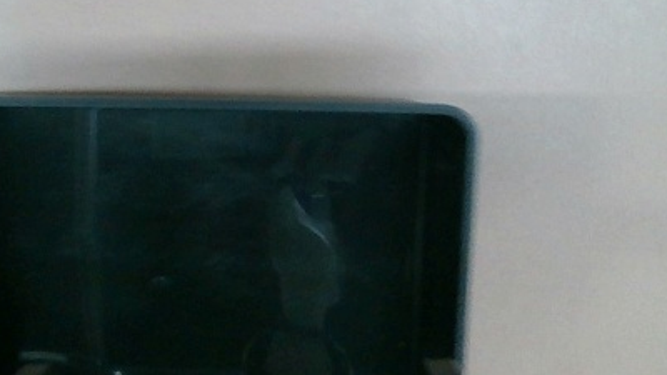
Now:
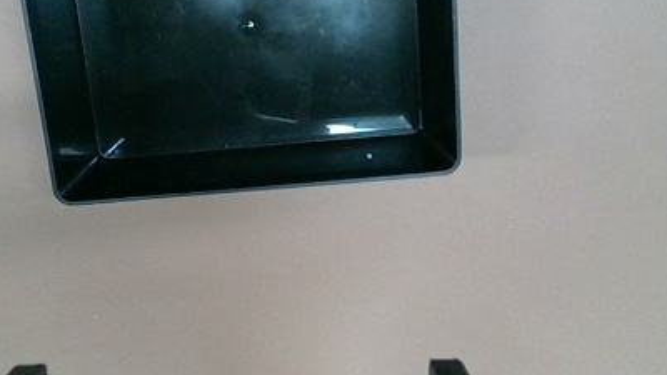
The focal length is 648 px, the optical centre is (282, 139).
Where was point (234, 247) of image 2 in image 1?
out of view
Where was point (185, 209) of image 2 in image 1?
out of view
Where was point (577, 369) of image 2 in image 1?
out of view
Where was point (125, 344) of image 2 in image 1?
out of view
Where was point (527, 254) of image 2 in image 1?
out of view
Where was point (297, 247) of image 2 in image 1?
out of view
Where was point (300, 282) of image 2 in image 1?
out of view
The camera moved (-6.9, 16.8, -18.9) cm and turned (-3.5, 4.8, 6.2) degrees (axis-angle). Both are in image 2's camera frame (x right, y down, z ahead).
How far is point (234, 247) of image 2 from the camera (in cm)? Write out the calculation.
Match in image 1: out of view, so can't triangulate
Depth ≈ 62.1 cm
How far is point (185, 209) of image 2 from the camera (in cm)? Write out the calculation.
Match in image 1: out of view, so can't triangulate
Depth ≈ 61.4 cm
